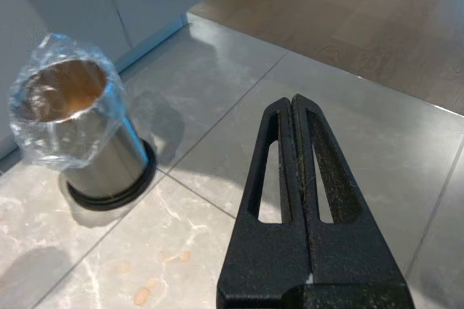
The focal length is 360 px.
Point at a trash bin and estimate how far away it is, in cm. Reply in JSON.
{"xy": [75, 139], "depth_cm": 67.6}
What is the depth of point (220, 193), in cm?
87.7
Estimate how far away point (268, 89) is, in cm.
110.0
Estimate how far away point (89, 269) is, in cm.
77.0
